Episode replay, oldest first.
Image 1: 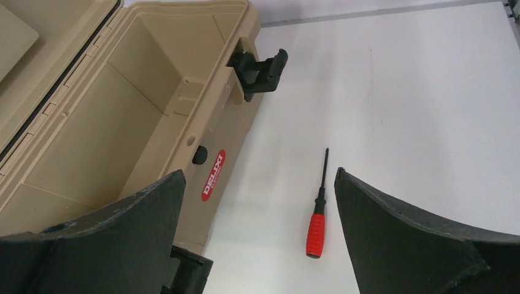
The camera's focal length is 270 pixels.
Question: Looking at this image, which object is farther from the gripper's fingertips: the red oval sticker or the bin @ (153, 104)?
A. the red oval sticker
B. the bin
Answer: B

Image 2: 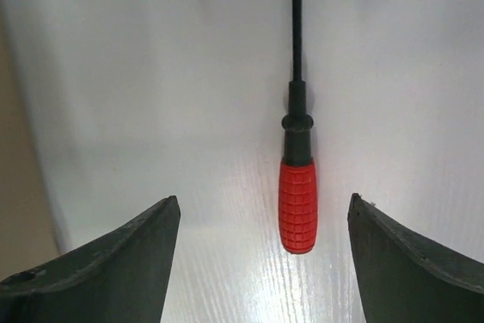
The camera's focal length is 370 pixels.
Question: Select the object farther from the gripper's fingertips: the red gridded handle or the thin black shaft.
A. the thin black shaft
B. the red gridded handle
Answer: A

